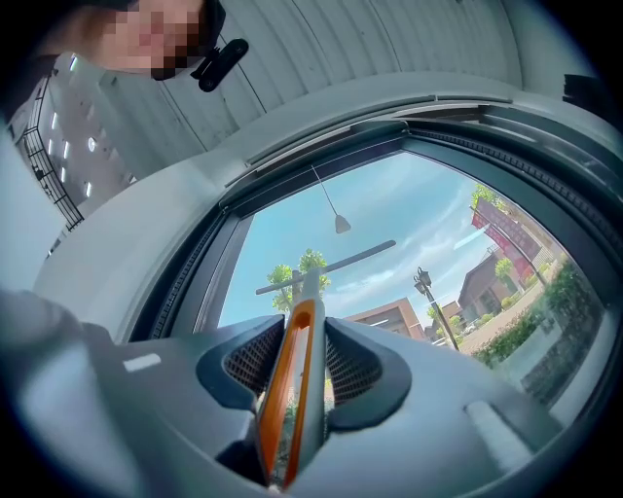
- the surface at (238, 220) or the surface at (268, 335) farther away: The surface at (238, 220).
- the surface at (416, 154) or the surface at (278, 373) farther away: The surface at (416, 154).
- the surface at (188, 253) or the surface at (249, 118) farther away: The surface at (249, 118).
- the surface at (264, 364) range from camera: 7.7 cm.
